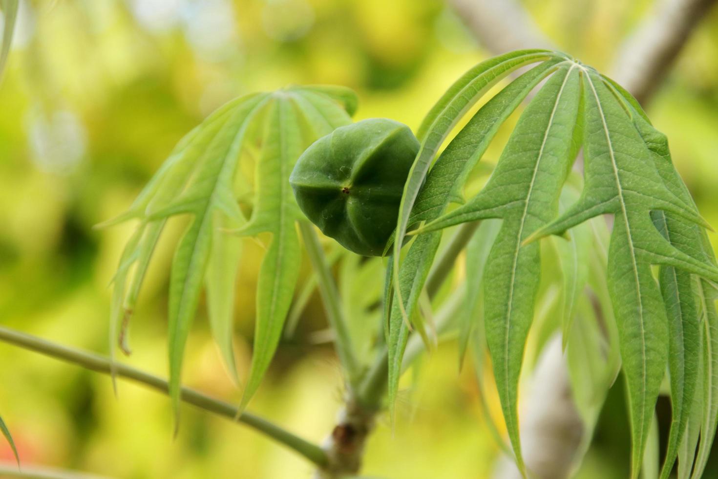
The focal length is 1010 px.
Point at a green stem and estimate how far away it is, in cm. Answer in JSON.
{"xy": [330, 301], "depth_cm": 30.0}
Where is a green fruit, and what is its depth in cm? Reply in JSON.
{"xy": [357, 182], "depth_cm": 23.4}
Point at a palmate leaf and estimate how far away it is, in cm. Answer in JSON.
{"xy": [522, 216], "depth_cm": 20.6}
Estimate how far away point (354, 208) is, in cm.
23.2
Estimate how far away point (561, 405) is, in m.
0.40
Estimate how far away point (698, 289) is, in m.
0.21
